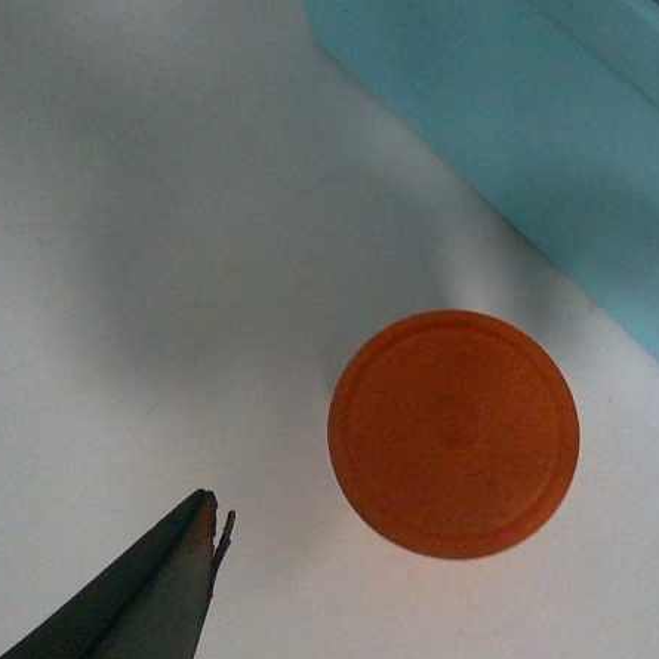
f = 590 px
Can I get the width of the orange cylinder @ [453, 433]? 4.6 cm.
Work out how far the orange cylinder @ [453, 433] is from the camera's viewpoint. 10.7 cm.
